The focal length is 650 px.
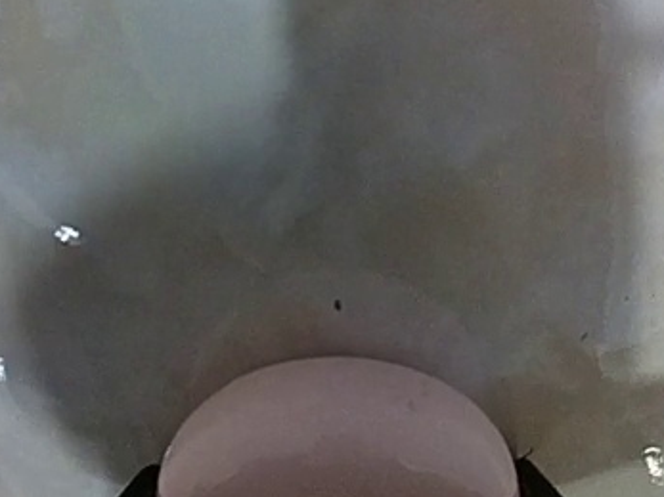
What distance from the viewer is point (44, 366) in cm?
9.1

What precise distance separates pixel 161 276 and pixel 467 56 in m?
0.05

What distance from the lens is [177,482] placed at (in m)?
0.08

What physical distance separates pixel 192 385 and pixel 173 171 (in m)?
0.03

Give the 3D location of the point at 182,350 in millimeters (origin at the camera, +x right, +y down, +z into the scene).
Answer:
(-21, 15, 89)

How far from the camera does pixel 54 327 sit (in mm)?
88

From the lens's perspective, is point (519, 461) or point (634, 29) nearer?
point (634, 29)

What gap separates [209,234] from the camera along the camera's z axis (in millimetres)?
82

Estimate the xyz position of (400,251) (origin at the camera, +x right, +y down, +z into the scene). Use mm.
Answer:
(9, 0, 83)

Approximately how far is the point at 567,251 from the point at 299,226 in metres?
0.04

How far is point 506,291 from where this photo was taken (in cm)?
8.5

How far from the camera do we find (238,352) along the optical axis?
89 millimetres

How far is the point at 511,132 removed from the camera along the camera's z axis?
0.08 m

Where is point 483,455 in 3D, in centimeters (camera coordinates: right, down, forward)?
(1.9, 2.7, 7.9)

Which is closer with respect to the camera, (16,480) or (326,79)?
(326,79)

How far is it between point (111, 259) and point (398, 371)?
0.04m

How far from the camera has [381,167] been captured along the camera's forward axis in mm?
78

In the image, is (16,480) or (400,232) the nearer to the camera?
(400,232)

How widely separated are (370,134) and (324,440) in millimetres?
37

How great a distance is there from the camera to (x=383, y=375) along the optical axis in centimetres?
8.4
